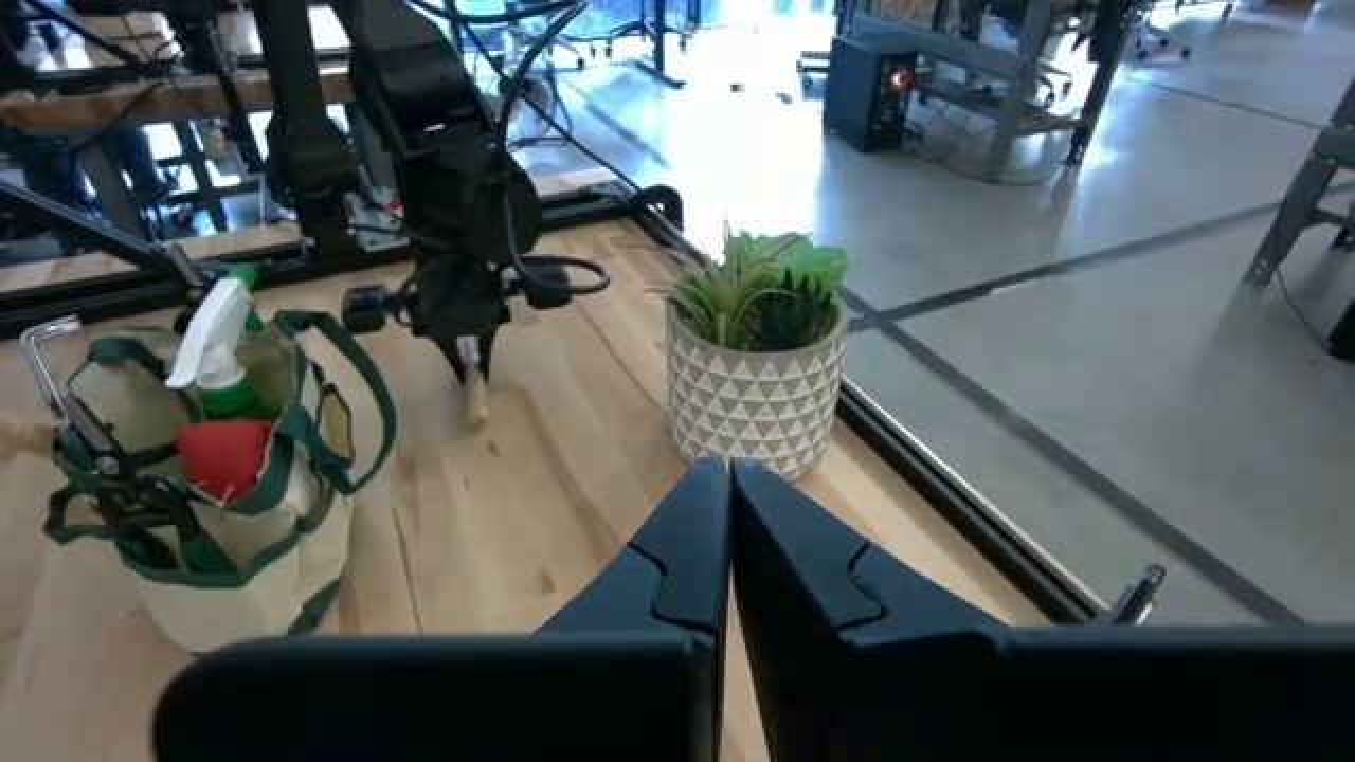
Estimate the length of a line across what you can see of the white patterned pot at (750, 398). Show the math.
True span ≈ 12.0 cm
Edges: (669, 392), (836, 395)
Span in the image = √((836 - 669)² + (395 - 392)²) = 167 px
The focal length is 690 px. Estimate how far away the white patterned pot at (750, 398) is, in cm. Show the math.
Distance from the camera = focal length · true span / span in the image = 690 · 12.0 / 167 = 49.6 cm
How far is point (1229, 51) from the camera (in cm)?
514.6
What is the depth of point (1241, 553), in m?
1.538
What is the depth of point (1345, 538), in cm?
157.3
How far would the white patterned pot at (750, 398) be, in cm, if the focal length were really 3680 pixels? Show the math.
Distance from the camera = focal length · true span / span in the image = 3680 · 12.0 / 167 = 264.4 cm
